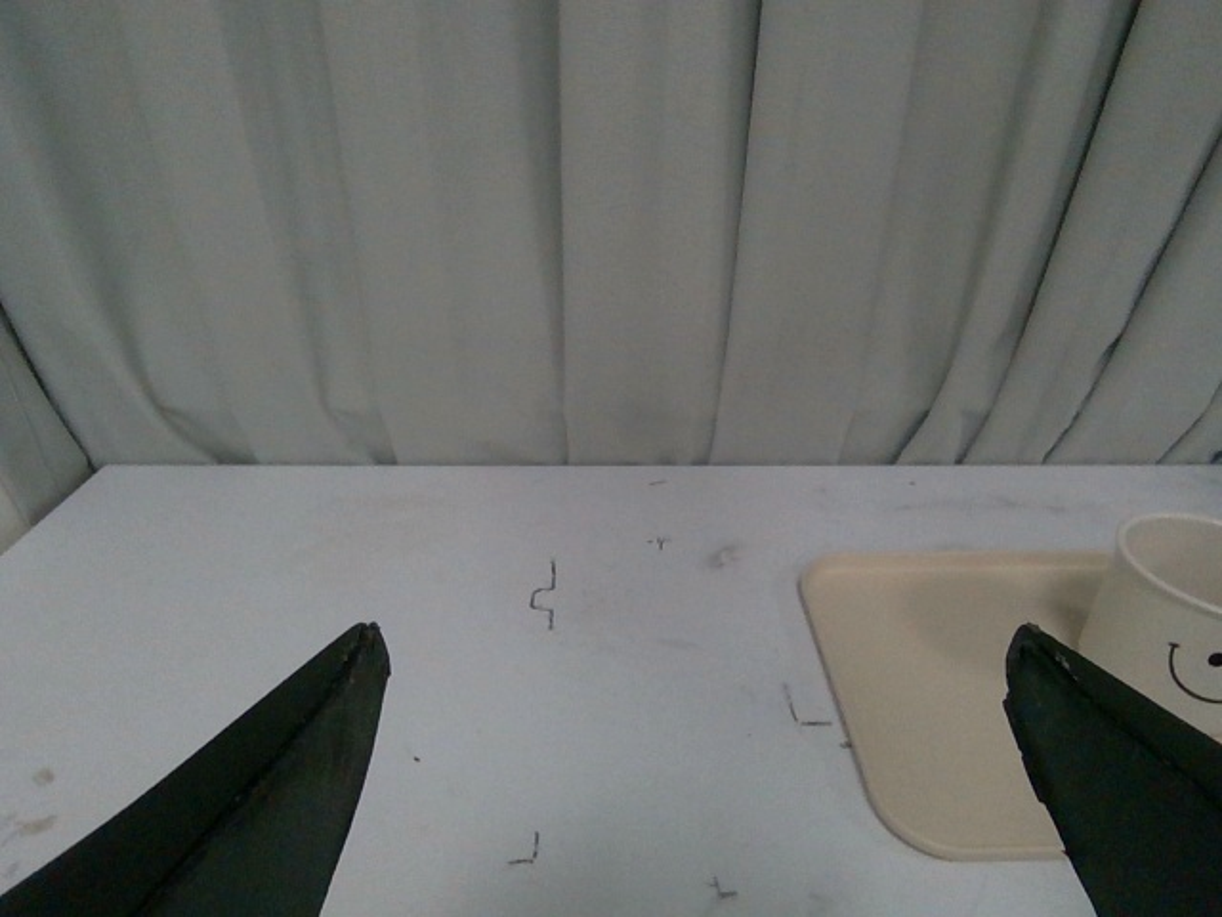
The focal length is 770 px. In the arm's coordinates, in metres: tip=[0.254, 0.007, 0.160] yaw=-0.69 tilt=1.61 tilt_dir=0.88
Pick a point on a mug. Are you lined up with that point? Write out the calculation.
Mug: pixel (1167, 600)
Where the gripper would land if lowered straight down: below the picture
Gap right in the picture ~ 0.257 m
Gap up in the picture ~ 0.206 m
Picture right, in the arm's axes = (cos(yaw), sin(yaw)) = (cos(-0.69), sin(-0.69)) = (0.771, -0.637)
Picture up, in the arm's axes = (-sin(yaw), cos(yaw)) = (0.637, 0.771)
Move = gap right * picture right + gap up * picture up = 0.257 * (0.771, -0.637) + 0.206 * (0.637, 0.771) = (0.329, -0.005) m
Goal = tip + move = (0.254, 0.007) + (0.329, -0.005) = (0.583, 0.002) m
Length of the move = sqrt(0.329**2 + (-0.005)**2) = 0.329 m
Lined up (within 0.02 m)? 0.329 >= 0.02, so no
